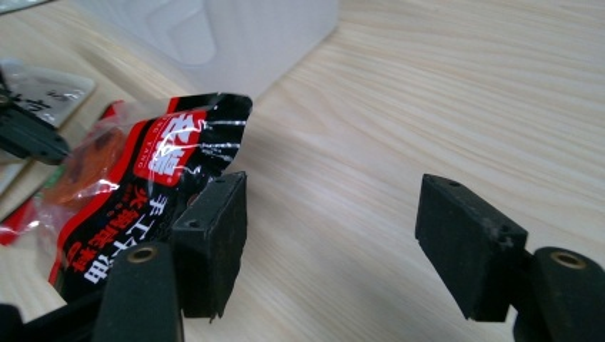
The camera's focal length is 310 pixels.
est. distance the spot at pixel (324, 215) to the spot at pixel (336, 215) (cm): 0.6
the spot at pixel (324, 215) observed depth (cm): 17.5
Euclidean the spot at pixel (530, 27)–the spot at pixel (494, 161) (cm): 12.7
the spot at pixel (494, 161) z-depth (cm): 17.7
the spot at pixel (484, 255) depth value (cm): 6.9
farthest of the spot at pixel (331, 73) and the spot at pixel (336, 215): spot at pixel (331, 73)
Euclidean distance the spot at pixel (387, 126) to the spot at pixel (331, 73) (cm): 6.4
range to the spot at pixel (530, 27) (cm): 22.8
